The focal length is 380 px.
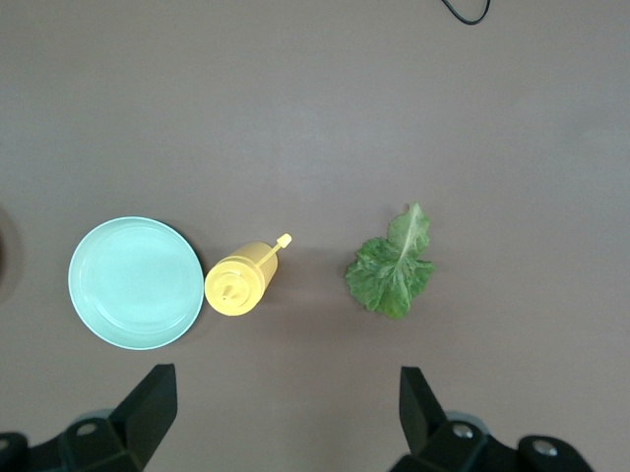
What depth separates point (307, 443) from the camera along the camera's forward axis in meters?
0.61

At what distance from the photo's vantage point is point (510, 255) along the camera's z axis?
0.57m

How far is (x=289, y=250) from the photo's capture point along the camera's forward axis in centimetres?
57.1

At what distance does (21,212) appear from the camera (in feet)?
1.85

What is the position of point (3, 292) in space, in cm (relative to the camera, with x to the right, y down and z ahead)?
(-48.2, 8.4, 57.9)

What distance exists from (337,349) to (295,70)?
0.42 m

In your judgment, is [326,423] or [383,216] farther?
[326,423]

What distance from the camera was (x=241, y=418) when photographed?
0.60 meters

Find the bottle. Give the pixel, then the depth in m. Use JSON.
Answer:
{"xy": [239, 280], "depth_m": 0.398}

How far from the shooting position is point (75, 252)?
546mm

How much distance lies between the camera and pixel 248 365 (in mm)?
592

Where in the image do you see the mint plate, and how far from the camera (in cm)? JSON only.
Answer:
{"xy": [136, 282], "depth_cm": 57.0}

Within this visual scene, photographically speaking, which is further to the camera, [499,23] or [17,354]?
[17,354]

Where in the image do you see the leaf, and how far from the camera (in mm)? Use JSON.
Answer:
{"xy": [393, 267], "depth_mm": 558}

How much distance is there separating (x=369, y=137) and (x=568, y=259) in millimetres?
354

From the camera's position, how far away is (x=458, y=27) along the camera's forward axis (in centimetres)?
53.4

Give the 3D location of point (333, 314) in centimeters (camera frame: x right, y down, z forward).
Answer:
(2.4, 11.7, 58.3)

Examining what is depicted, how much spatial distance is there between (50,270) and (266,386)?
1.232 feet

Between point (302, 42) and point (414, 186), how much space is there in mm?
261
